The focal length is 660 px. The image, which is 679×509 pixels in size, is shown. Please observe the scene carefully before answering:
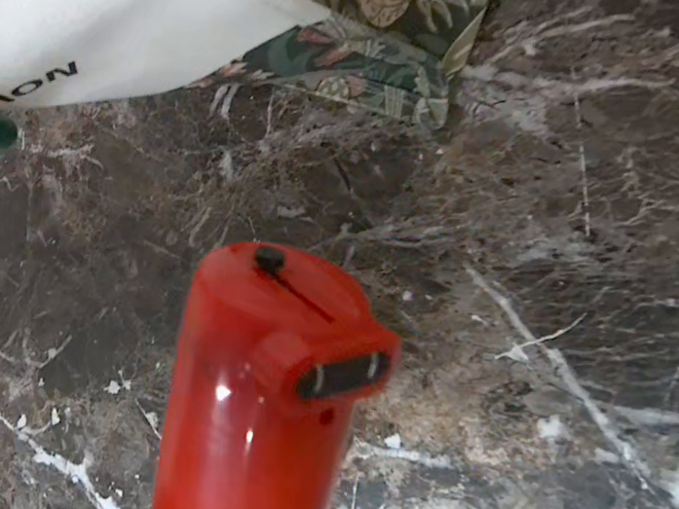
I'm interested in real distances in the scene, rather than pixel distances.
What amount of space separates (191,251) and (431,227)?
13.3 centimetres

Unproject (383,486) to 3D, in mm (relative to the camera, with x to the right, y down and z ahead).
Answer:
(14, 92, 299)

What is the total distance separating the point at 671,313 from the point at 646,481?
0.053 m

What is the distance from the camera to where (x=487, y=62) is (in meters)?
0.281

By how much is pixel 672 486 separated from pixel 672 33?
140 mm

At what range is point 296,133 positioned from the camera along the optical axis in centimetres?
32.2

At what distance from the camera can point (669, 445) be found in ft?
0.834

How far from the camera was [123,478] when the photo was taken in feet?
1.232

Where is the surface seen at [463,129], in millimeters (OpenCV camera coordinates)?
(46, -48, 285)

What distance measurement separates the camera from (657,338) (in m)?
0.256

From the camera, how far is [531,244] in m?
0.273

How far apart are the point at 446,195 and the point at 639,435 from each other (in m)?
0.102

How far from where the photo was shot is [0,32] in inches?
6.98

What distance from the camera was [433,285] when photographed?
290 millimetres

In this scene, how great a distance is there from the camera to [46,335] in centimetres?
41.2

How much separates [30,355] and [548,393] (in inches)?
12.76

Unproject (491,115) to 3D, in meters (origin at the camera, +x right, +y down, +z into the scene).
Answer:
(0.055, -0.052, 0.281)

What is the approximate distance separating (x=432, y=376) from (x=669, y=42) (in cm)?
13.9
